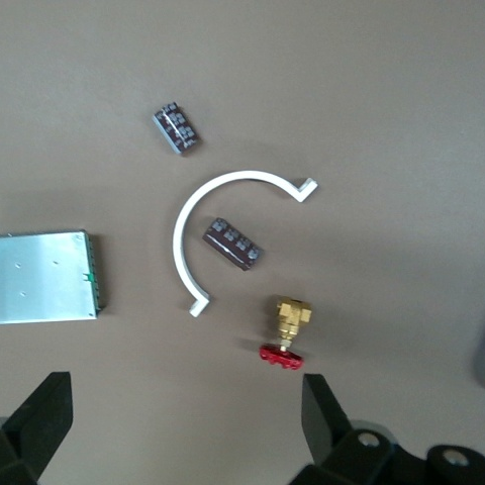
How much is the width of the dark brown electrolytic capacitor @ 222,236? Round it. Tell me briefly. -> Measured across, the dark brown electrolytic capacitor @ 222,236 comes to 3 cm.
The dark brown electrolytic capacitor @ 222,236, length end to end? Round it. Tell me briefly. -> In real life, the dark brown electrolytic capacitor @ 222,236 is about 6 cm long.
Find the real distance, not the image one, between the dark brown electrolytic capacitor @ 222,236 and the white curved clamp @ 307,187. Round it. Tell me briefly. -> The dark brown electrolytic capacitor @ 222,236 and the white curved clamp @ 307,187 are 10 cm apart.
